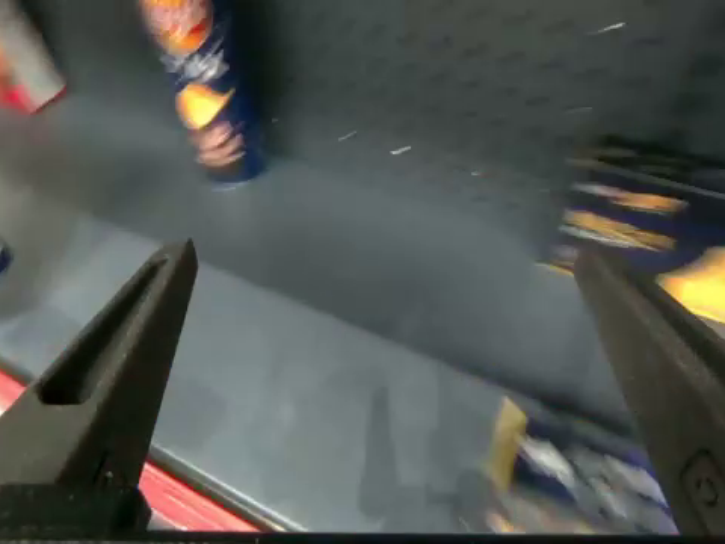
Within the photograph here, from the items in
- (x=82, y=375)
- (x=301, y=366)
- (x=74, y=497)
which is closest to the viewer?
(x=74, y=497)

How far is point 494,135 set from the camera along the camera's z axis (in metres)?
0.40

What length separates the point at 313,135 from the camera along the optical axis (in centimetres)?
47.3

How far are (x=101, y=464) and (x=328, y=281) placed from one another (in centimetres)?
33.3

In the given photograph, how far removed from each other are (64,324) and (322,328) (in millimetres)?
199

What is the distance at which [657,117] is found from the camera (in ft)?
1.12

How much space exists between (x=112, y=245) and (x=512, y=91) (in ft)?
1.15

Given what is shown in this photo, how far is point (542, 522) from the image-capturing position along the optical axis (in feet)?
0.92

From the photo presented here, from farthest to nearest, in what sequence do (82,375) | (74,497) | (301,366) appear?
(301,366) > (82,375) > (74,497)

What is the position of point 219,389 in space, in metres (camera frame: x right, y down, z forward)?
(-0.102, 0.083, 0.348)

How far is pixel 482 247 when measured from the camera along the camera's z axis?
424mm

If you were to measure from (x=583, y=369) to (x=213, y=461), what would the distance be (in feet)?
0.85

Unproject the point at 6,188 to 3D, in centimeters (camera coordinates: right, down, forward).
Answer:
(-34.6, -8.2, 47.1)

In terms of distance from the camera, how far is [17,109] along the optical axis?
21.56 inches

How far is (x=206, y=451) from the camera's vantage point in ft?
1.05

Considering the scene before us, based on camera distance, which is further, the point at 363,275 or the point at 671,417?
the point at 363,275

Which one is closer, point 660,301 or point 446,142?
point 660,301

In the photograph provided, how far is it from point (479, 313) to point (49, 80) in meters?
0.55

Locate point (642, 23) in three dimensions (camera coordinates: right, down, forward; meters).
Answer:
(0.175, -0.155, 0.310)

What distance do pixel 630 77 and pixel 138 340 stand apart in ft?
1.17

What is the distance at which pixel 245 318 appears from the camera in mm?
386

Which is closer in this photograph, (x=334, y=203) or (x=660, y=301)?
(x=660, y=301)

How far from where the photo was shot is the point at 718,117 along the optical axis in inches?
12.87
